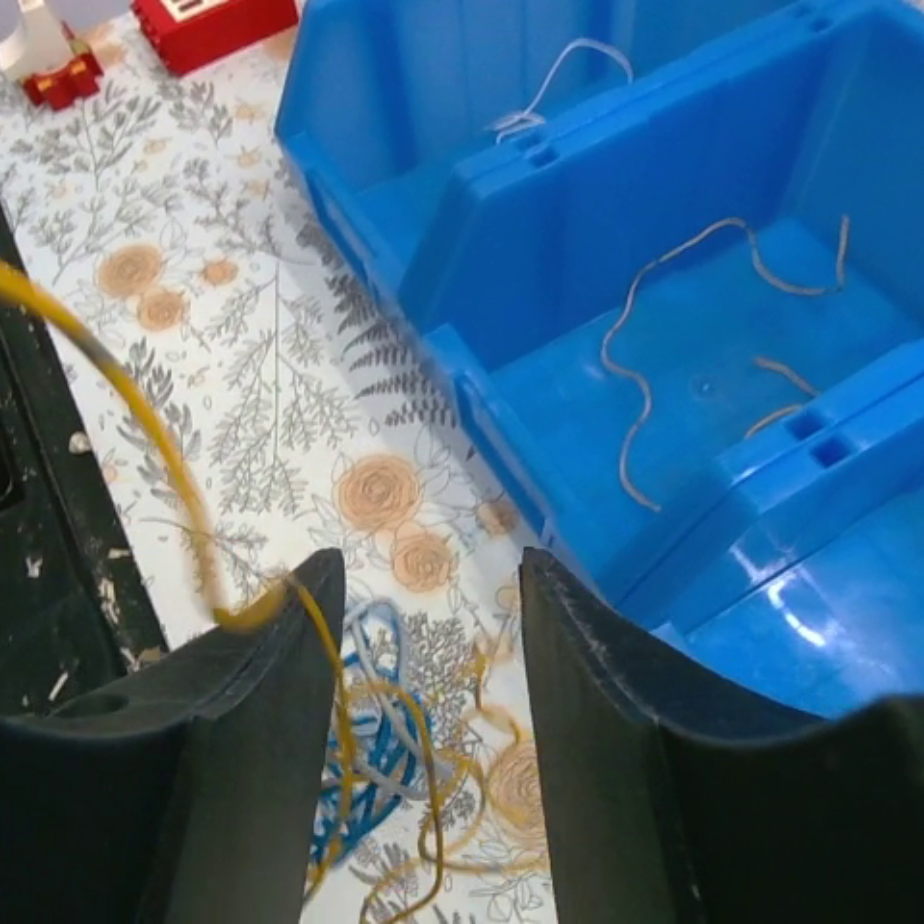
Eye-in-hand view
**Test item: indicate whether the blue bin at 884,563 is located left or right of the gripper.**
Right

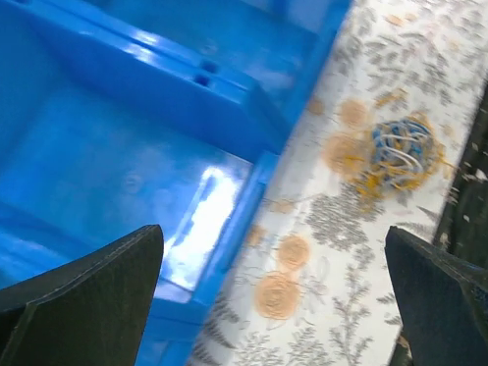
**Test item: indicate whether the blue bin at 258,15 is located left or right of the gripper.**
Left

